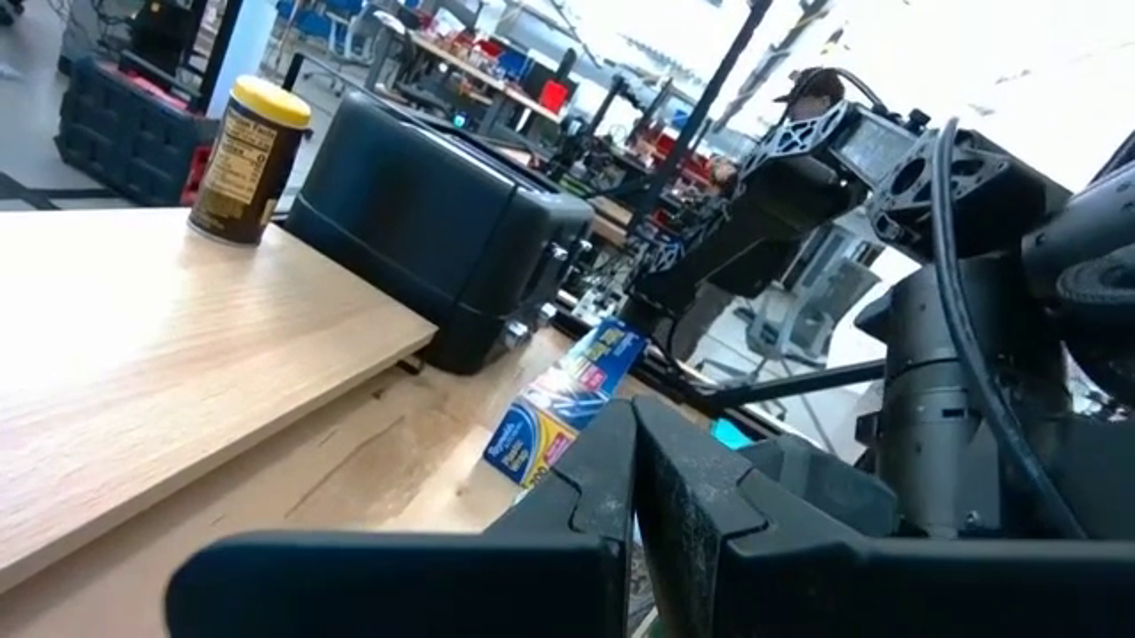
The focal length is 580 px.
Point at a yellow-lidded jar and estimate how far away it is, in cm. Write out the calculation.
Pixel: (266, 117)
Opposite edges: (226, 239), (277, 86)
Apparent size = √((277 − 226)² + (239 − 86)²) = 161 px
True size ≈ 11.5 cm
Distance from the camera = focal length × true size / apparent size = 580 × 11.5 / 161 = 41.4 cm
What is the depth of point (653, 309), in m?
0.75
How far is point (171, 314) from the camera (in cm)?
31.2
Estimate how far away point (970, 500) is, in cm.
16.9
